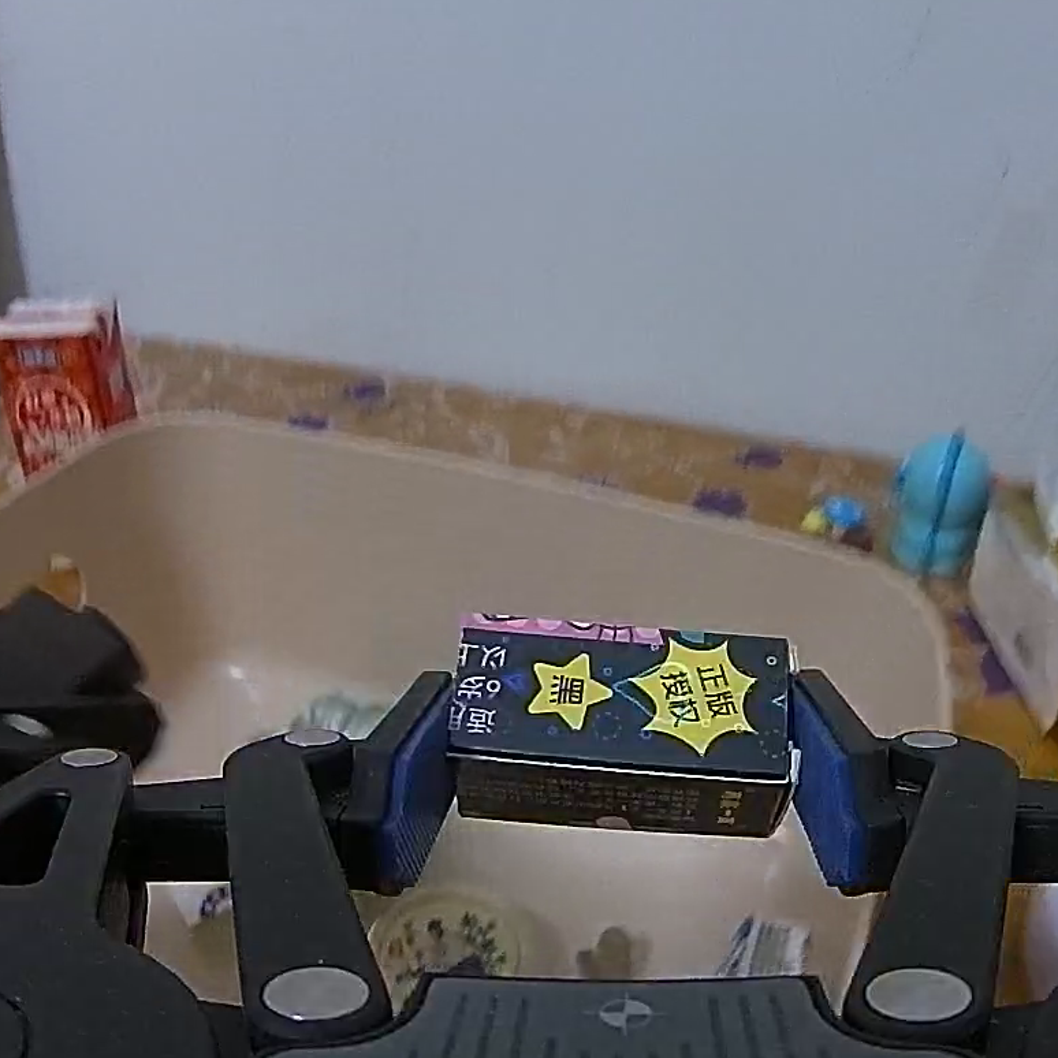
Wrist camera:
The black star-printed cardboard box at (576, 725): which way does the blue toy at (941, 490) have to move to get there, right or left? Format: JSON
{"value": "left"}
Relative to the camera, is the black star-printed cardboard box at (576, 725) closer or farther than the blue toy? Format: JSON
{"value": "closer"}
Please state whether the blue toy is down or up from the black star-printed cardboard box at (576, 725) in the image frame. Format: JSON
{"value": "up"}
